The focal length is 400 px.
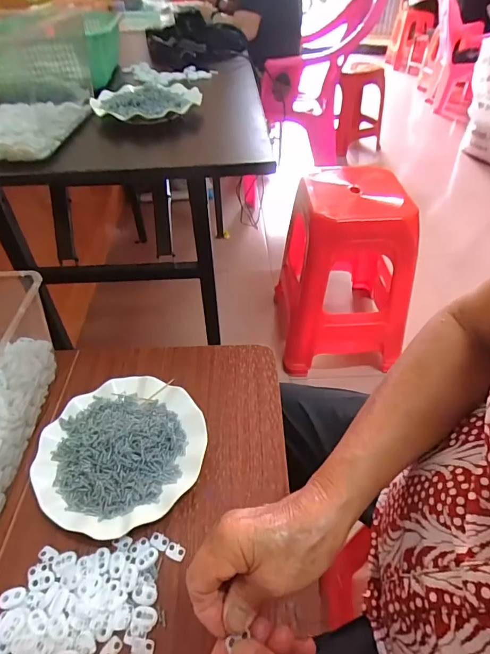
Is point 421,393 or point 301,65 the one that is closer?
point 421,393

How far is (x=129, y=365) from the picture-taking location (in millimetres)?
565

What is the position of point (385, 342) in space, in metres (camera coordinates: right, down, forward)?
(0.399, 0.043, 1.150)

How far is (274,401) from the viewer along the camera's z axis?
0.530 m

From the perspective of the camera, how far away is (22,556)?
393 millimetres

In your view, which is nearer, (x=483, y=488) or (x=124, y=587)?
(x=483, y=488)

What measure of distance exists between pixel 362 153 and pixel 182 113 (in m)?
2.192

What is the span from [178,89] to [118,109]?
5.44 inches

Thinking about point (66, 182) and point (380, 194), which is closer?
point (66, 182)

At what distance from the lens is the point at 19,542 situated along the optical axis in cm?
40.4

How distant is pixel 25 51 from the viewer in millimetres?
754

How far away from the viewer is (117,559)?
383mm

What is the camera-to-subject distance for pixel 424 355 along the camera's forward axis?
32.3cm

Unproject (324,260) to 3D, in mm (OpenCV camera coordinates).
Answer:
(200, -167, 1010)

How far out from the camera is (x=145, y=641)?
0.337 m

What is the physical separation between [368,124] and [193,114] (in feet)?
7.513

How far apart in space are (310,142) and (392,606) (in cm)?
225.9

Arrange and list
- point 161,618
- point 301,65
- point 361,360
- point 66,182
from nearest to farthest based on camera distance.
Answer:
point 161,618 → point 66,182 → point 361,360 → point 301,65

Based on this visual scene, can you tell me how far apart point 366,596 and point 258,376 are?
10.94 inches

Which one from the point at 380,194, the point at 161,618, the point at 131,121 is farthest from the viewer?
the point at 380,194

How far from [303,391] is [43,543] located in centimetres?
35.3

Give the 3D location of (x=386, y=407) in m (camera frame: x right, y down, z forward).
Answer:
(0.110, 0.062, 0.312)

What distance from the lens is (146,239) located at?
1915 mm
